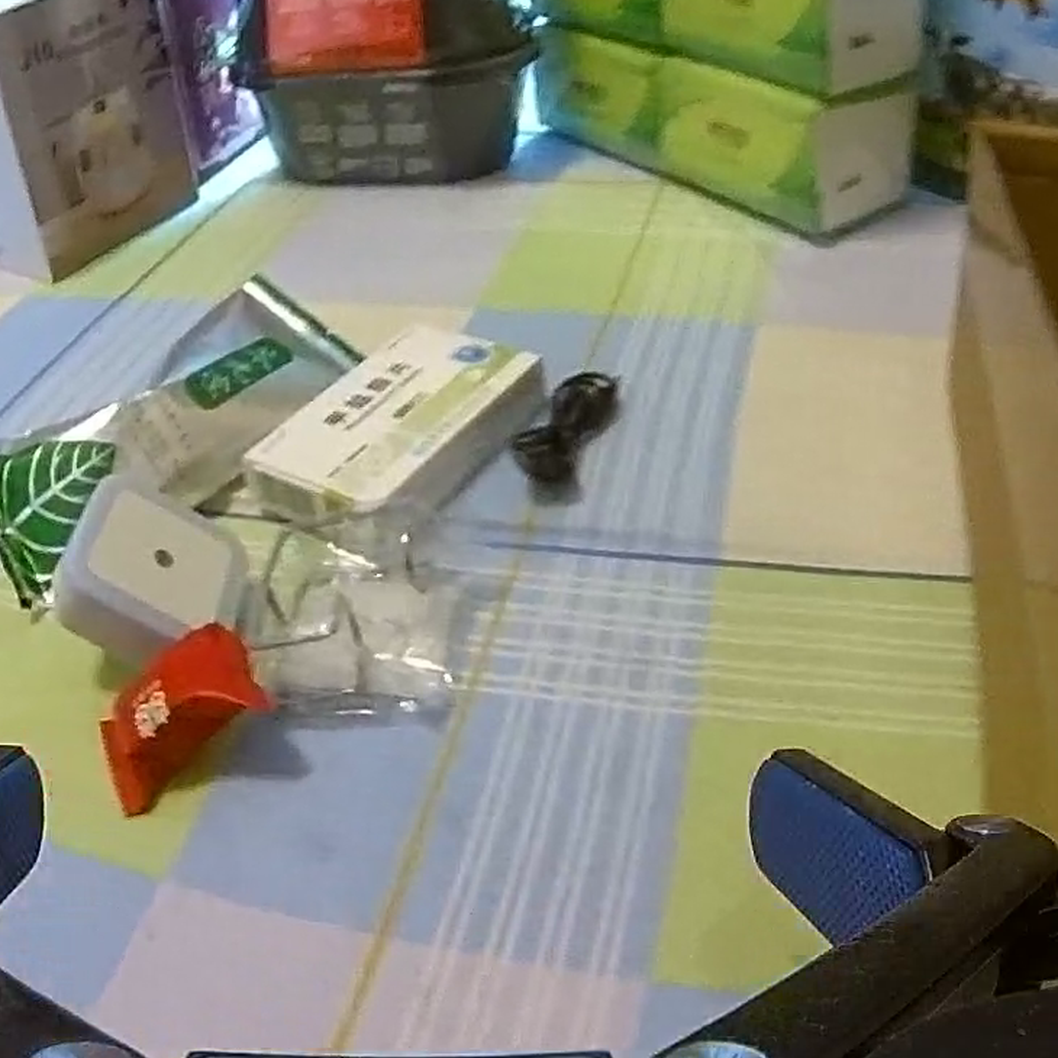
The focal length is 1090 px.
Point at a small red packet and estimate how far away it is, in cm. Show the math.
Location: (194, 687)
Edges: (140, 674), (202, 750)
Size in pixels = √((202 - 140)² + (750 - 674)²) = 98 px
Physical size ≈ 3.2 cm
Distance from the camera = focal length × physical size / size in pixels = 1090 × 3.2 / 98 = 35.6 cm
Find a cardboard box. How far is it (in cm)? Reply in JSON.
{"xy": [41, 73], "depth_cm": 59.9}
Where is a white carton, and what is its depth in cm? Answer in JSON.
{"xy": [428, 406], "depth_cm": 45.6}
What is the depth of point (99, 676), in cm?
39.3
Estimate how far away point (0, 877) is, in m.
0.106
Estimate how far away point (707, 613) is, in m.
0.377
